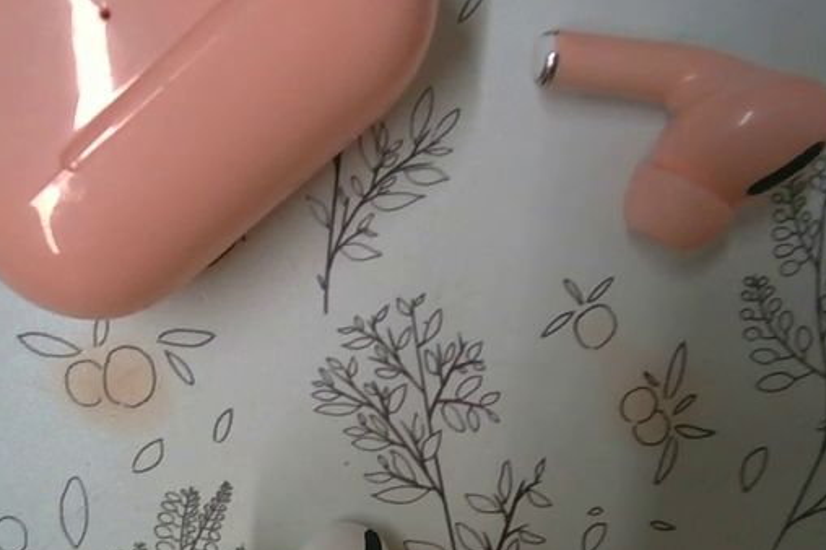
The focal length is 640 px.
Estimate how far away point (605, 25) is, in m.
0.08
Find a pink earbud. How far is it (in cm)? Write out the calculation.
Location: (750, 126)
Edge pixels: (643, 234), (699, 50)
Apparent size = sqrt((699 - 643)^2 + (234 - 50)^2) = 192 px
Real size: about 2.1 cm
Distance = focal length * real size / apparent size = 640 * 2.1 / 192 = 7.0 cm
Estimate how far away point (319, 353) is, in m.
0.09
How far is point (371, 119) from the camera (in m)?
0.07
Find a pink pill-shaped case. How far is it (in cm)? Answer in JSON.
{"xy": [103, 126], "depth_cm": 6.1}
